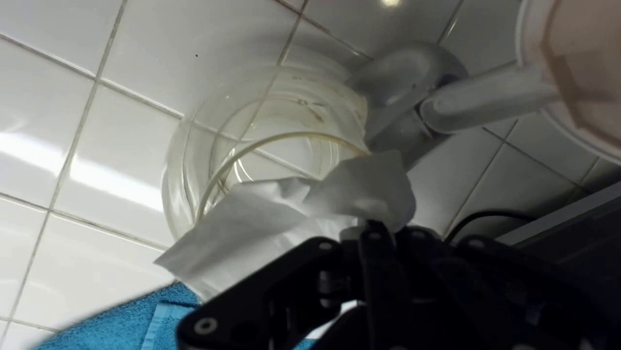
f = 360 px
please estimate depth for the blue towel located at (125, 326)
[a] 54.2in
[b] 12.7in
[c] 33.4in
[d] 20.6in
[b] 12.7in
